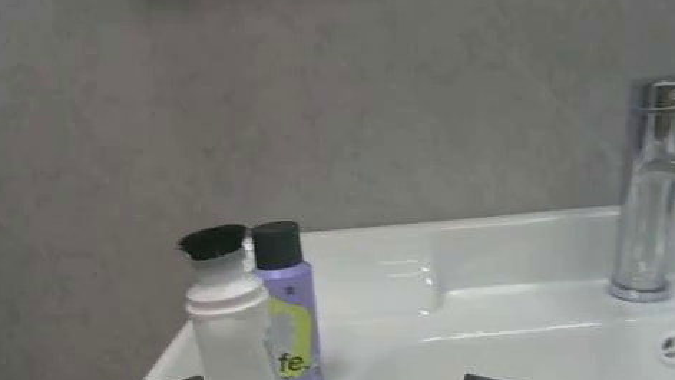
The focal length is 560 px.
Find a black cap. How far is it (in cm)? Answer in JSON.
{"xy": [277, 241], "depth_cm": 36.6}
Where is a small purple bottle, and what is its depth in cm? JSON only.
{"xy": [283, 270], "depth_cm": 37.0}
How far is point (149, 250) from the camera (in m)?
0.58
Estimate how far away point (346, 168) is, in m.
0.54
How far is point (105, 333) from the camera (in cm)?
61.5
